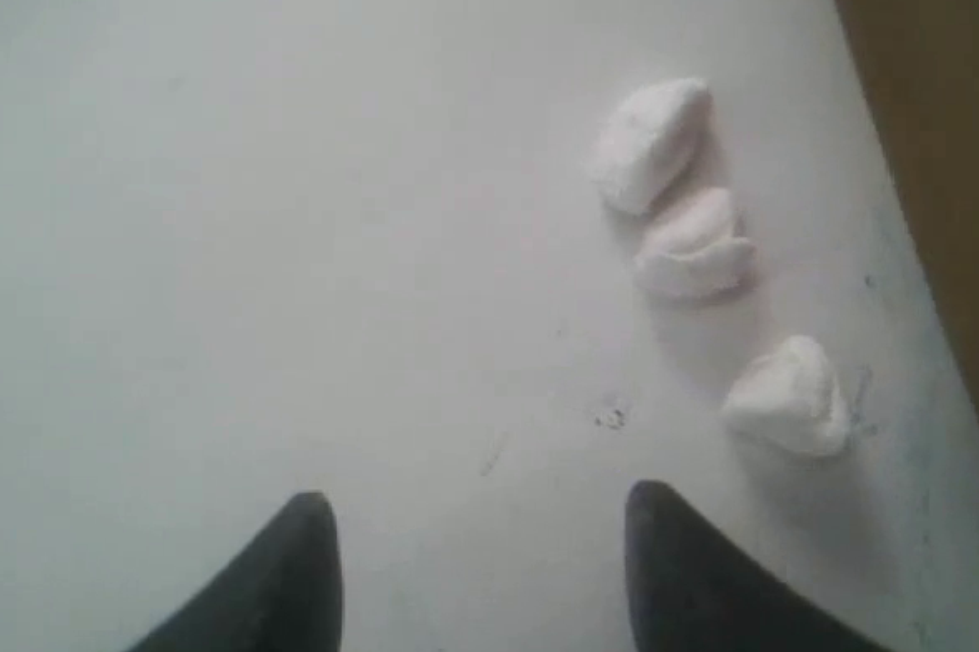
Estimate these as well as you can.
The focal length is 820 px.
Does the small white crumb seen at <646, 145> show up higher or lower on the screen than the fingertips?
higher

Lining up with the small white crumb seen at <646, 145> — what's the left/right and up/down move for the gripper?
right 1.3 inches / up 2.1 inches

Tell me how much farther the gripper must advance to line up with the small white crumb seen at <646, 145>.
2.2 inches

